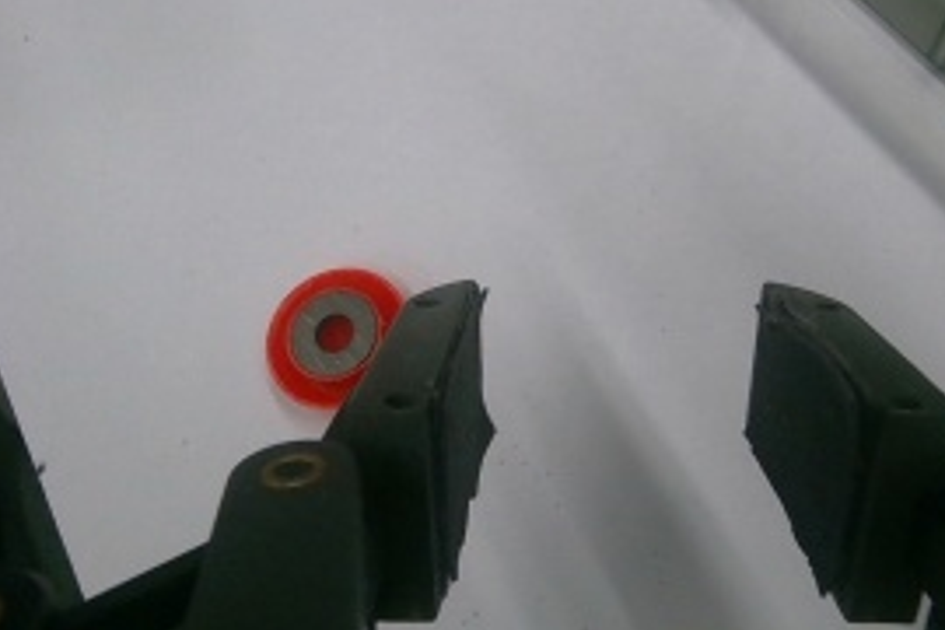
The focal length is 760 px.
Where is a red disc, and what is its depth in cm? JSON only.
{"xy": [334, 313], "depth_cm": 15.0}
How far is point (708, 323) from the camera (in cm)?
14.9
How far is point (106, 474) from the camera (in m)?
0.150
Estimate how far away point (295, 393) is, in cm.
14.7
